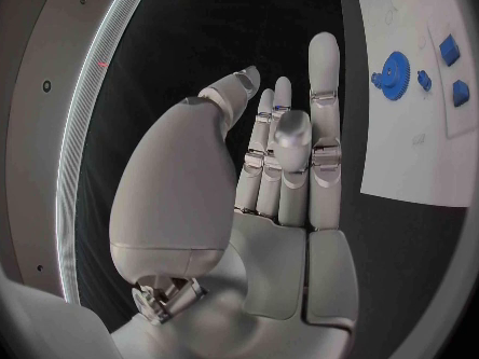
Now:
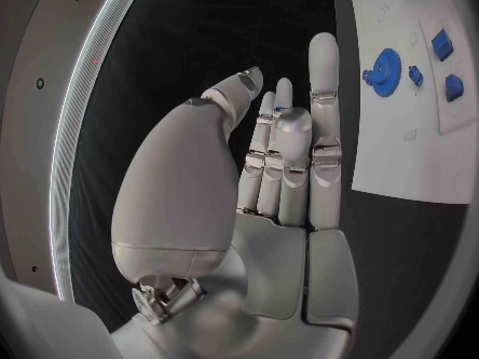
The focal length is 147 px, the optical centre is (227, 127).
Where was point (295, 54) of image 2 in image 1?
[301, 55]
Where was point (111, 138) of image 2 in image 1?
[118, 140]
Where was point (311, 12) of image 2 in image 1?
[317, 12]
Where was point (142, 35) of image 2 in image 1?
[148, 37]
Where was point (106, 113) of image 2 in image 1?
[112, 115]
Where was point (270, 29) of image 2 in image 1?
[276, 30]
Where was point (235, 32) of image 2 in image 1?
[241, 34]
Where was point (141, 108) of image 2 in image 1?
[148, 110]
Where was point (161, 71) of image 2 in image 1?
[167, 73]
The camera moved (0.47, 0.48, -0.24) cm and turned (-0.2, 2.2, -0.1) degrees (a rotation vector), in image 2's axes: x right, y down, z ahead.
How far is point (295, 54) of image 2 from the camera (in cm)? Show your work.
Same point in image 1: (301, 55)
Lens distortion: too large to triangulate
Depth by eye: about 60.2 cm
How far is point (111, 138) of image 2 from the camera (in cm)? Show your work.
Same point in image 1: (118, 140)
Lens distortion: too large to triangulate
Depth by eye: about 77.8 cm
